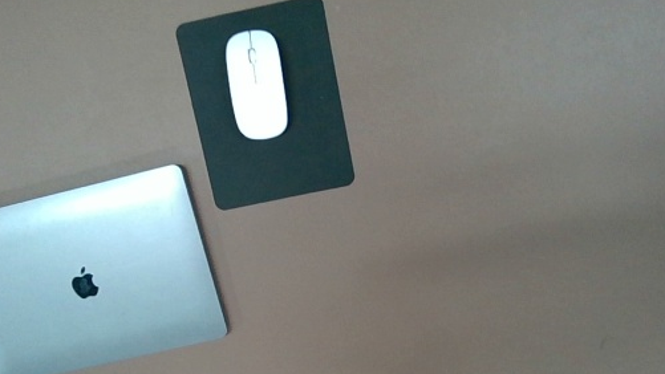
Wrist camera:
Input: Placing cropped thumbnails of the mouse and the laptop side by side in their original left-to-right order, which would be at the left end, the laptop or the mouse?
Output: The laptop.
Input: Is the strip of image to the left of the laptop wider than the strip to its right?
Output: No.
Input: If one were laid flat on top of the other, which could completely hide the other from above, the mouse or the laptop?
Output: The laptop.
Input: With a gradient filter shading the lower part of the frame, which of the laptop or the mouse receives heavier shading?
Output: The laptop.
